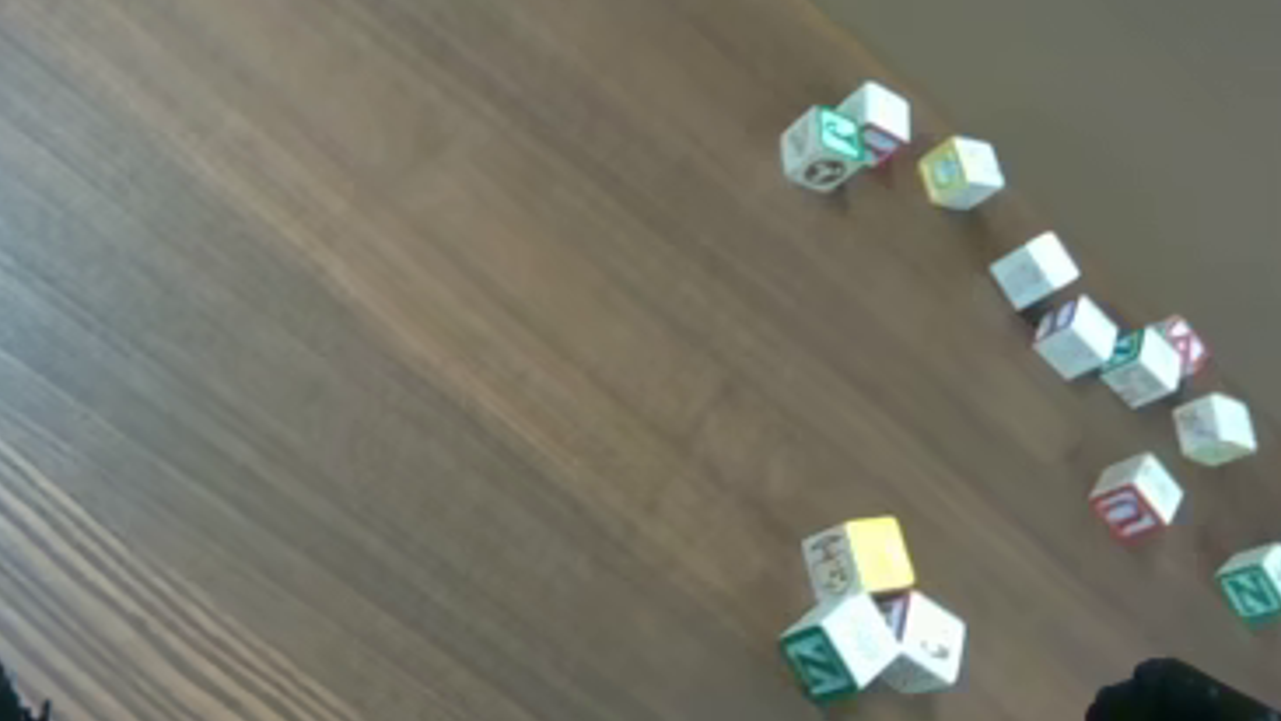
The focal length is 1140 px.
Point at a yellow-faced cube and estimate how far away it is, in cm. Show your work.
Location: (852, 554)
Edges: (811, 572), (906, 548)
Apparent size = √((906 - 811)² + (572 - 548)²) = 98 px
Real size ≈ 4.1 cm
Distance from the camera = focal length · real size / apparent size = 1140 · 4.1 / 98 = 47.7 cm
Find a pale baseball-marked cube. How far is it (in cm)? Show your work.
Location: (838, 645)
Edges: (796, 671), (884, 621)
Apparent size = √((884 - 796)² + (671 - 621)²) = 101 px
Real size ≈ 4.1 cm
Distance from the camera = focal length · real size / apparent size = 1140 · 4.1 / 101 = 46.3 cm
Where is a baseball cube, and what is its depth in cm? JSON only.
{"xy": [1265, 589], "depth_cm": 61.1}
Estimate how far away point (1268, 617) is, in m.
0.61
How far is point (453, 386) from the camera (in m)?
0.44
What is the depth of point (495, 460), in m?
0.44
